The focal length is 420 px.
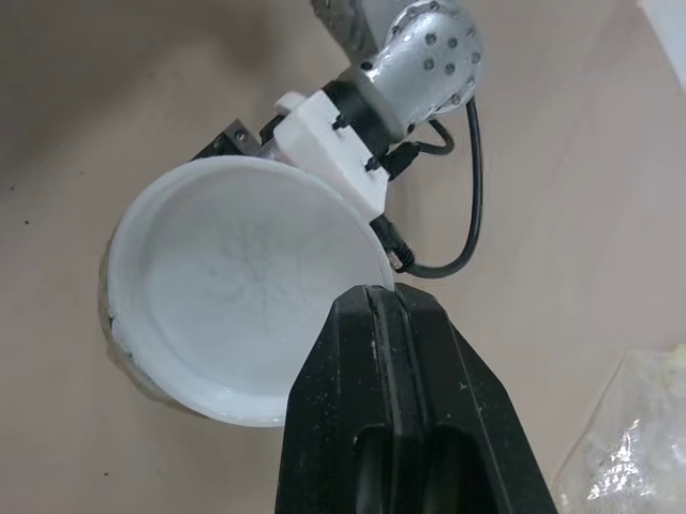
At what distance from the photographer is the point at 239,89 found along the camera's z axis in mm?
242

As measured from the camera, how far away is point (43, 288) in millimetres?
200

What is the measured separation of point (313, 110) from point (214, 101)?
11.3 centimetres

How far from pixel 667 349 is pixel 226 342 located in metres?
0.612

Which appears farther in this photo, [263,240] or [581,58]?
[581,58]

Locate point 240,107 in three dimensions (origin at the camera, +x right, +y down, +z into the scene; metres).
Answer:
(-0.060, -0.087, 0.243)

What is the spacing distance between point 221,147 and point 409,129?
0.090 meters

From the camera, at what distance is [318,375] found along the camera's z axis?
0.214 feet

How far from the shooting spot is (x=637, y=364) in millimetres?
492

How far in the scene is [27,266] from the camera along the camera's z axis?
19.6 cm

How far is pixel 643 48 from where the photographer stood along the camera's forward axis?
1.585 ft

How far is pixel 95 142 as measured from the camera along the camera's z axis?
8.16 inches

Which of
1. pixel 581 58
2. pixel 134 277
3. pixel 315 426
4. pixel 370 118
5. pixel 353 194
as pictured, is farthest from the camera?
pixel 581 58

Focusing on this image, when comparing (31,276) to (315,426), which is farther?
(31,276)

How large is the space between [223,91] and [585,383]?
0.448m

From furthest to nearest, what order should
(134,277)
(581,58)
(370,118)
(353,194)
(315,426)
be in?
(581,58) > (370,118) > (353,194) > (134,277) > (315,426)

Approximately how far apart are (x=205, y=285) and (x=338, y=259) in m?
0.036

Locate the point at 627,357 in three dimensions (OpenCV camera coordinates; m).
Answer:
(0.329, 0.115, 0.481)

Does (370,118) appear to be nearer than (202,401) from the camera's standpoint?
No

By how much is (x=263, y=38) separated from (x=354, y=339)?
235mm

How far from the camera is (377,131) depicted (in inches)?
7.48

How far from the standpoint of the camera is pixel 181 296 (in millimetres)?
110

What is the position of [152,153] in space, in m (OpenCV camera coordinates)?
(-0.101, -0.055, 0.220)
